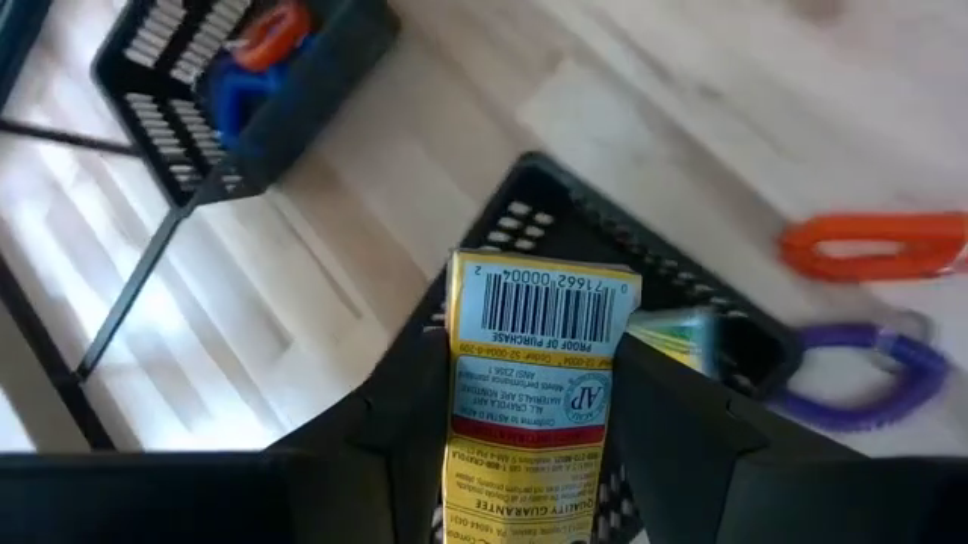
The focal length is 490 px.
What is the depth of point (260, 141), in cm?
24.1
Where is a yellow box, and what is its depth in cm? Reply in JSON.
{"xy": [540, 346], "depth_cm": 9.1}
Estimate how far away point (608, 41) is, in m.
0.213
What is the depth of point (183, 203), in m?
0.248
